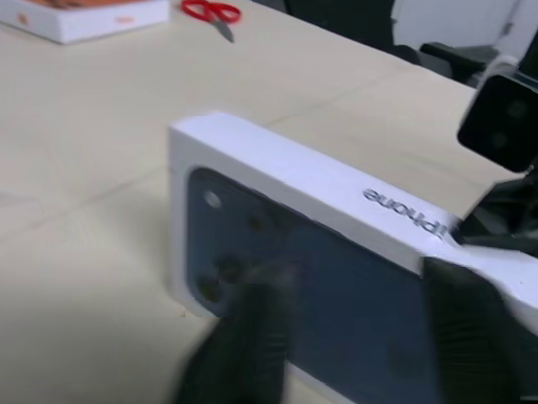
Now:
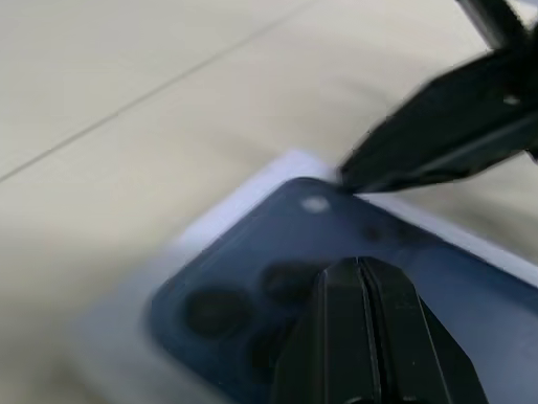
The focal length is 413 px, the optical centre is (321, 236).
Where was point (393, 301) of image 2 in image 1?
on the gripper
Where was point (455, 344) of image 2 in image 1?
on the gripper
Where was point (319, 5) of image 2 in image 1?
[362, 94]
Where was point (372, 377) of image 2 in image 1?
on the gripper
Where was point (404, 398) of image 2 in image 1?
on the gripper
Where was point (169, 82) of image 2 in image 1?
[268, 127]
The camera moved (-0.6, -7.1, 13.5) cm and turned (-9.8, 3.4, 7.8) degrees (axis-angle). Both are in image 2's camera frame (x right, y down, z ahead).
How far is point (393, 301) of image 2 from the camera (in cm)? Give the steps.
In image 1: it moves with the camera, so can't triangulate
Depth ≈ 7.2 cm
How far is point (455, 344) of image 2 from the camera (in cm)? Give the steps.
In image 1: it moves with the camera, so can't triangulate
Depth ≈ 6.8 cm
